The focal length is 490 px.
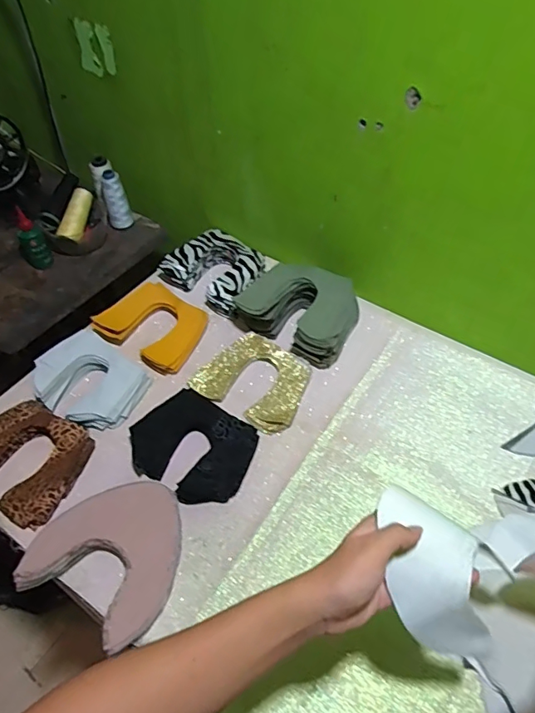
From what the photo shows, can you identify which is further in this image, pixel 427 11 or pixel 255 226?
pixel 255 226

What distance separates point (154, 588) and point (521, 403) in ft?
1.802

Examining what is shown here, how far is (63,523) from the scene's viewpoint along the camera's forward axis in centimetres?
60.2

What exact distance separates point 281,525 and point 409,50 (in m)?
0.579

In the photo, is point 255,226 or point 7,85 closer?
point 255,226

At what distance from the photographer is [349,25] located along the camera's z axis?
23.33 inches

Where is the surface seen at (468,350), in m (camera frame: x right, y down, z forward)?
(0.318, -0.010, 0.781)

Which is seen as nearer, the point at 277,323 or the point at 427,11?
the point at 427,11

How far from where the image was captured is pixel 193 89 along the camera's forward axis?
0.813 m

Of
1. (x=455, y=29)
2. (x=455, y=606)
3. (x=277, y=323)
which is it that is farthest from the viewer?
(x=277, y=323)

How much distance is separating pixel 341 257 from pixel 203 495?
17.44 inches

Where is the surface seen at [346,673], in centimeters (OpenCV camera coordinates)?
(8.2, 32.8, 51.0)

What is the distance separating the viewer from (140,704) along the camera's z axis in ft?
1.044

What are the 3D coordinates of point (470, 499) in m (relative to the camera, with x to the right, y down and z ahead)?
(0.256, 0.181, 0.621)

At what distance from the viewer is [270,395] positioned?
72.8 centimetres

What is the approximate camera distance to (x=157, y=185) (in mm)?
1031

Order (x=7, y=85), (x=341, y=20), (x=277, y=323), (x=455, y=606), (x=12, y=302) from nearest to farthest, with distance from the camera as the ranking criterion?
(x=455, y=606), (x=341, y=20), (x=277, y=323), (x=12, y=302), (x=7, y=85)

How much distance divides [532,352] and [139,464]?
579mm

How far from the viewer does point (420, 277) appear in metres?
0.763

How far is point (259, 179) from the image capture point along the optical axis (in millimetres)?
834

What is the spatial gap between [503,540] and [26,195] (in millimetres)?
1052

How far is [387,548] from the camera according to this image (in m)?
0.357

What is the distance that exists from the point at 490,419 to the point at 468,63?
449 mm
